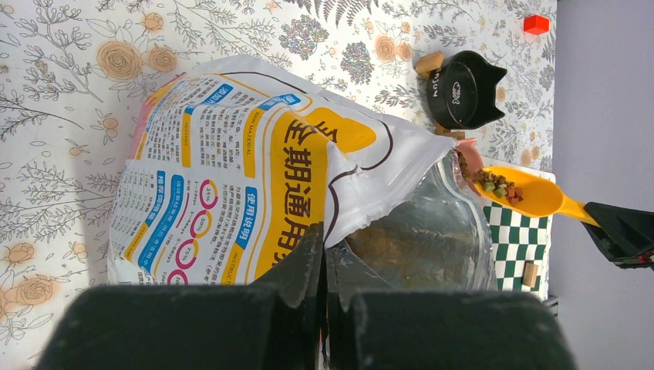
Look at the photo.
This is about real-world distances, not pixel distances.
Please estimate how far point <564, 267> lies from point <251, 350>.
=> 98.4 cm
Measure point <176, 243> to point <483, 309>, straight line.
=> 21.3 cm
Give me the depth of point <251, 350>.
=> 3.1 cm
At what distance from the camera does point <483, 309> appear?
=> 3.3 cm
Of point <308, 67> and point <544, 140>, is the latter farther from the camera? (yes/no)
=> yes
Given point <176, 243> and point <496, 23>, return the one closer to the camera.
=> point <176, 243>
